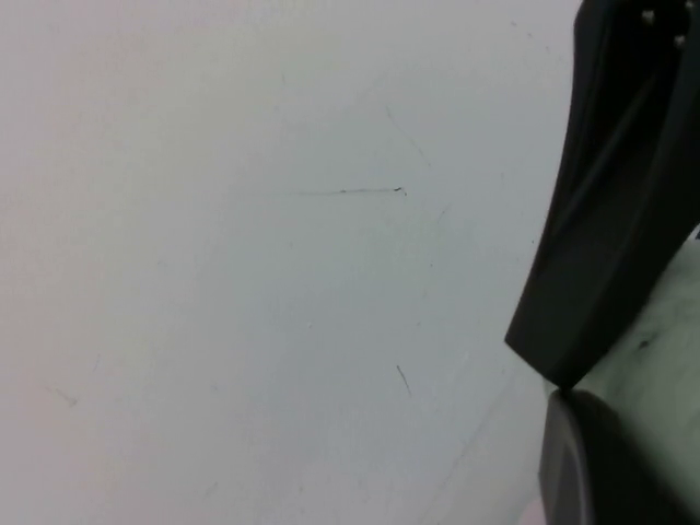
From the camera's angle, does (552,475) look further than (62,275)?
No

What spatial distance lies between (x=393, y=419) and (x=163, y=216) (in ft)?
0.79

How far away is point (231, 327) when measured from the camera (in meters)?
0.48

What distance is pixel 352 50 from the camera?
536mm

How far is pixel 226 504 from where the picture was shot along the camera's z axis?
46.6 cm

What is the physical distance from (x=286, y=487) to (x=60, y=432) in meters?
0.16

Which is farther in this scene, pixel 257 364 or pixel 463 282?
pixel 463 282

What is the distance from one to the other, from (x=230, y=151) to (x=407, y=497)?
12.08 inches

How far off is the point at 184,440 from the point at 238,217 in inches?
6.35

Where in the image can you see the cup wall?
(665, 328)

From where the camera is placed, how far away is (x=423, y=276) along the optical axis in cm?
56.1

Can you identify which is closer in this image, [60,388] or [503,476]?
[60,388]

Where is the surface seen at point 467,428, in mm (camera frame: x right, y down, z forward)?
(99, 138, 576)

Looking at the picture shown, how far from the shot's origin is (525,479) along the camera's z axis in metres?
0.60

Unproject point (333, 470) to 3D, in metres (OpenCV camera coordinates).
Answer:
(-0.015, 0.154, 0.510)

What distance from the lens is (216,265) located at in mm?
476

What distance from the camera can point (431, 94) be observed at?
0.57 m

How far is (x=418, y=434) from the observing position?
551 millimetres
